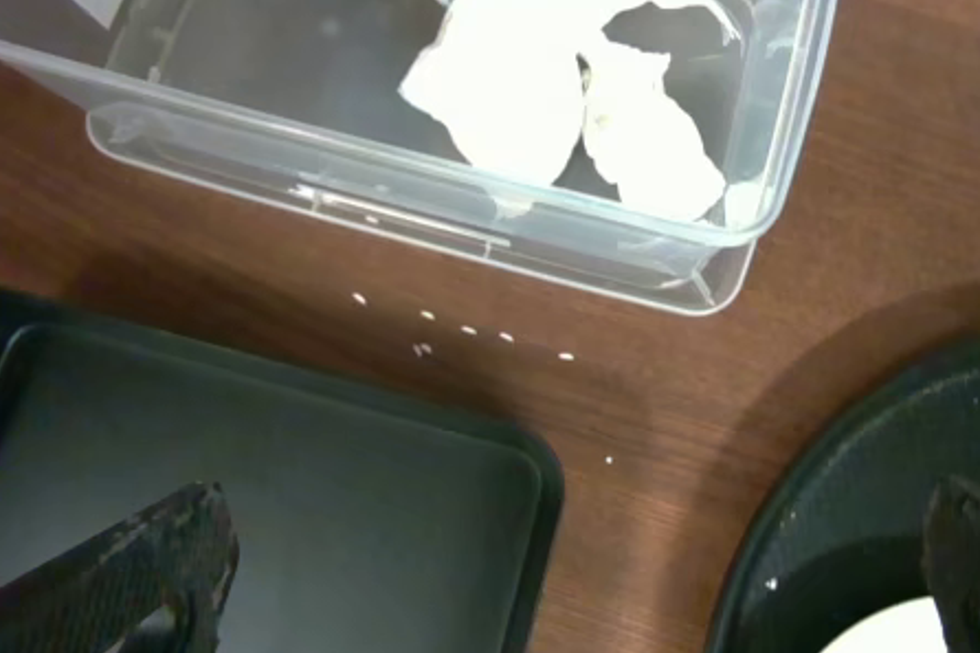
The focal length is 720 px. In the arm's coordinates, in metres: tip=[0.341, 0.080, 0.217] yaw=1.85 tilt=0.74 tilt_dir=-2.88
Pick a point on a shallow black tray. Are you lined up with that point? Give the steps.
Shallow black tray: at (62, 410)
Spot straight below the gripper: (572, 486)
Gap right in the image ≈ -0.229 m
Gap up in the image ≈ 0.028 m
Image right, in the arm's axes = (cos(yaw), sin(yaw)) = (cos(1.85), sin(1.85)) = (-0.276, 0.961)
Image up, in the arm's axes = (-sin(yaw), cos(yaw)) = (-0.961, -0.276)
Move = gap right × image right + gap up × image up = -0.229 × (-0.276, 0.961) + 0.028 × (-0.961, -0.276) = (0.036, -0.228) m
Target = tip + move = (0.341, 0.080) + (0.036, -0.228) = (0.377, -0.148) m
Distance to move = √(0.036² + (-0.228)²) = 0.231 m
Lined up (within 0.02 m)? 0.231 ≥ 0.02, so no
